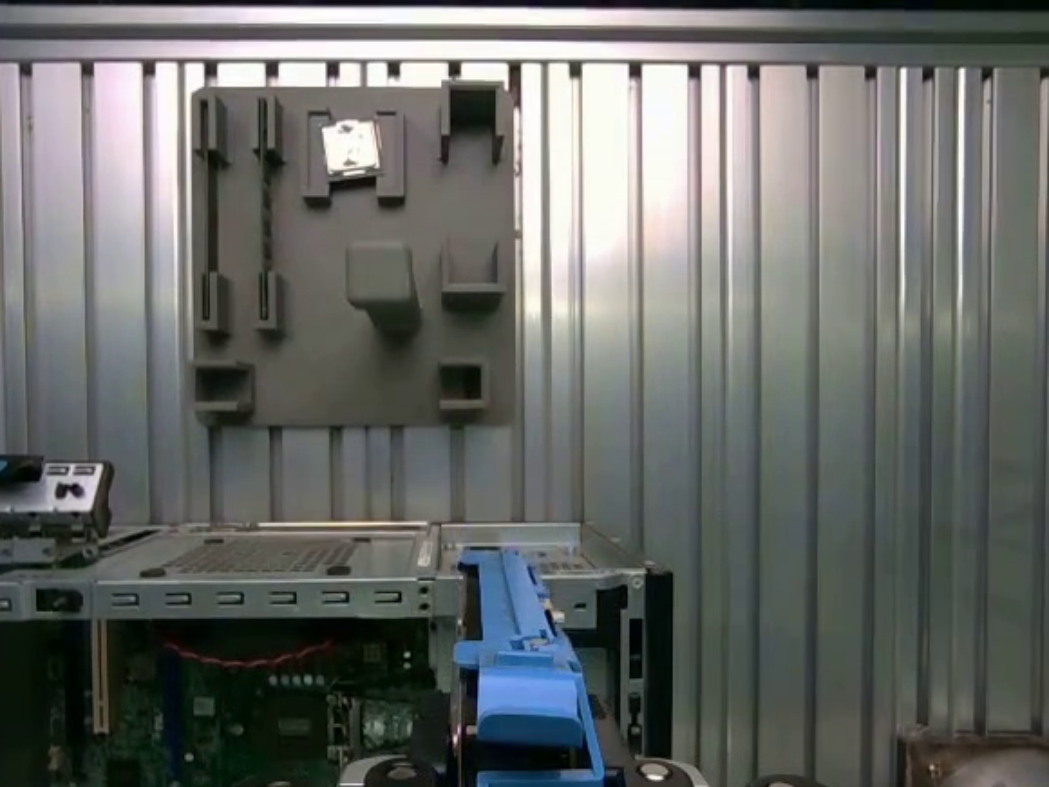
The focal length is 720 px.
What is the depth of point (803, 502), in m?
0.481
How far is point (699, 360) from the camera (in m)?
0.477
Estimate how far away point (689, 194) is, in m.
0.475
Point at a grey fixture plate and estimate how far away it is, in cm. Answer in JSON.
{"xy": [353, 252], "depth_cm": 32.3}
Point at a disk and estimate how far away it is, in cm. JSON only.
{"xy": [518, 706], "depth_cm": 12.1}
